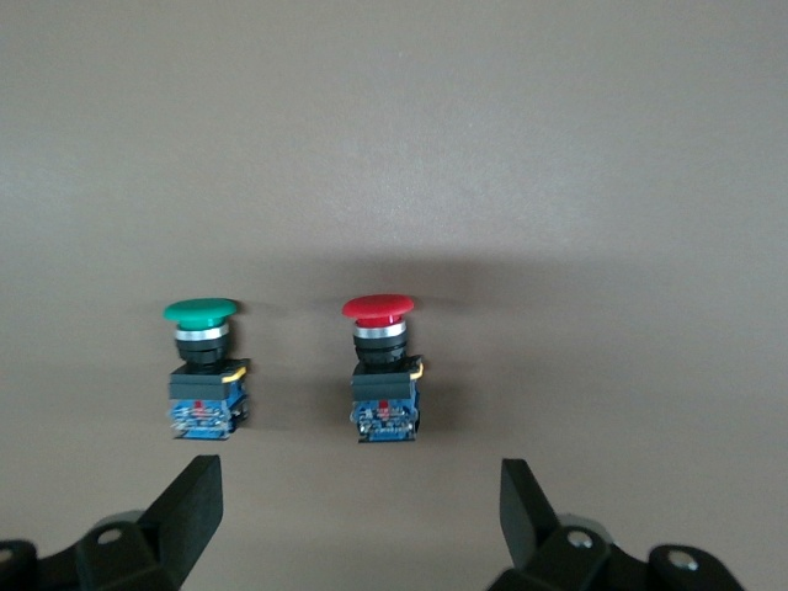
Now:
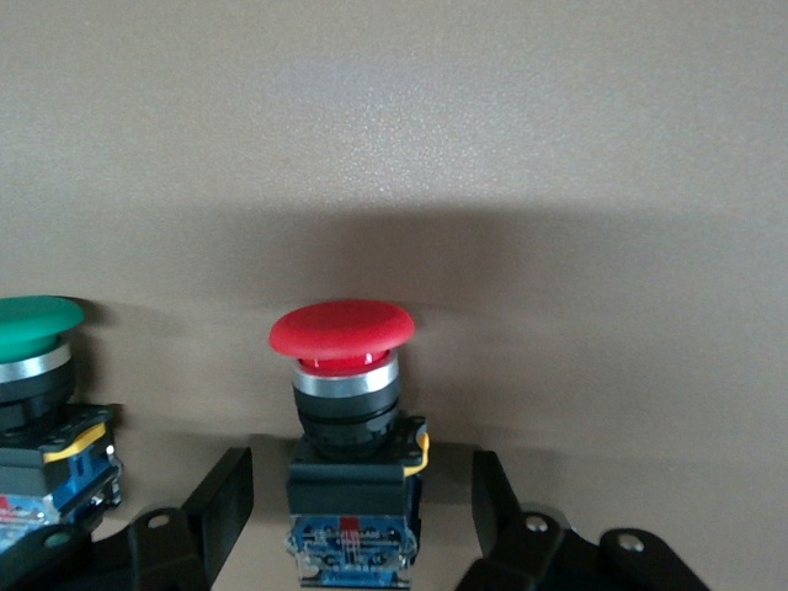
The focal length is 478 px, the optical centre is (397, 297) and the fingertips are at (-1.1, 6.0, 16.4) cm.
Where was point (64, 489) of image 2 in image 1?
[229, 399]
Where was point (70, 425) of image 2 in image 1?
[229, 366]
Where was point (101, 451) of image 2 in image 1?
[241, 384]
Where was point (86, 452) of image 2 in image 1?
[236, 382]
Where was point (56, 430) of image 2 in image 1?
[223, 368]
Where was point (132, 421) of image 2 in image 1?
[255, 368]
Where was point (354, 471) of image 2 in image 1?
[385, 377]
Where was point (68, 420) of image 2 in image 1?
[226, 365]
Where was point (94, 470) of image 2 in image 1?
[238, 394]
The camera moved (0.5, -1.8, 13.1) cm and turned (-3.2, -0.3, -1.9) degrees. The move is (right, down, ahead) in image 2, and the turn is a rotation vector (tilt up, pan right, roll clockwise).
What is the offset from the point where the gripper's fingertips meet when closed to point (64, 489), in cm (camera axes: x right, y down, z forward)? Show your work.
Same point in image 1: (229, 399)
Lens distortion: small
Corrected for the turn = (229, 399) rotated by (3.2, 0.3, 1.9) degrees = (231, 366)
Parallax in x = 231 - 64 = 167 px
Pixels from centre = 231 - 397 = -166 px
Depth = (focal length × move right - pixels from centre × move ahead) / parallax = (478 × 0.5 - (-166) × 13.1) / 167 = (239 - (-2174.6)) / 167 = 2413.6 / 167 = 14.5 cm
Right of the camera ≈ -10.3 cm
Down from the camera ≈ 5.9 cm
From the fingertips = (right, down, depth) - fingertips = (-10.3, 5.9, 14.5) - (-1.1, 6.0, 16.4) = (-9.2, -0.1, -1.9) cm
Between the fingers? no
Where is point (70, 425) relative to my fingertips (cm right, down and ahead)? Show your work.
Same point in image 1: (229, 366)
Lens distortion: small
Corrected for the turn = (229, 366) rotated by (3.2, 0.3, 1.9) degrees = (231, 333)
Parallax in x = 231 - 70 = 161 px
Pixels from centre = 231 - 397 = -166 px
Depth = (focal length × move right - pixels from centre × move ahead) / parallax = (478 × 0.5 - (-166) × 13.1) / 161 = (239 - (-2174.6)) / 161 = 2413.6 / 161 = 15.0 cm
Right of the camera ≈ -10.4 cm
Down from the camera ≈ 4.1 cm
From the fingertips = (right, down, depth) - fingertips = (-10.4, 4.1, 15.0) - (-1.1, 6.0, 16.4) = (-9.3, -1.9, -1.4) cm
Between the fingers? no
